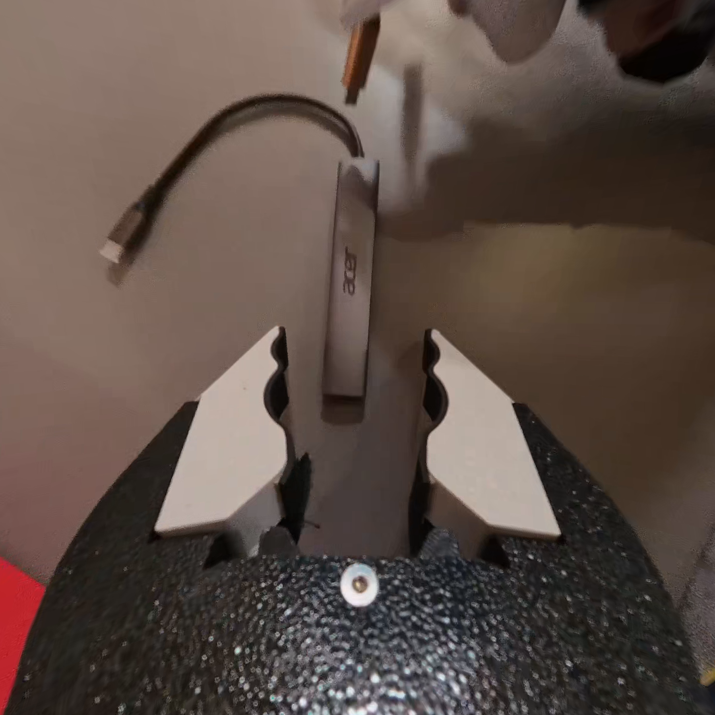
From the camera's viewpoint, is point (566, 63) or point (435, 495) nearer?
point (435, 495)

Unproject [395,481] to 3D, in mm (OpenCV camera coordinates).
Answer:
(18, 59, 151)

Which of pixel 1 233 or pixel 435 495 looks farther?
pixel 1 233

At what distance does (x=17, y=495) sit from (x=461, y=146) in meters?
0.291

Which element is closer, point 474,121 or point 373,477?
point 373,477

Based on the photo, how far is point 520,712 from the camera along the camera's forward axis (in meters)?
0.038

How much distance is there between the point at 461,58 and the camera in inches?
7.09

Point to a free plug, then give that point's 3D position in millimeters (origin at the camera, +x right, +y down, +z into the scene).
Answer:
(113, 249), at (-129, -57, 169)

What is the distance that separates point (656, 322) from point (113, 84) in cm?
32.2

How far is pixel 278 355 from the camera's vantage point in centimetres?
11.8

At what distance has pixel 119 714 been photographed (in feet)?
0.122

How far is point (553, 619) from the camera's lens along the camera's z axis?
46 mm

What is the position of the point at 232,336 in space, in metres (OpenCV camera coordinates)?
(-0.065, -0.011, 0.165)

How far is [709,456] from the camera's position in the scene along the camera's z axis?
145 millimetres

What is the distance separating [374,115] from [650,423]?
208 mm

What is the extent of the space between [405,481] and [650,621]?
0.106 m

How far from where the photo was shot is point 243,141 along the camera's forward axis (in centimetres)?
18.0

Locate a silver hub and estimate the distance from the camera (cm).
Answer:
(348, 278), 16.4 cm

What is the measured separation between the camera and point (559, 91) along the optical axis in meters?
0.174
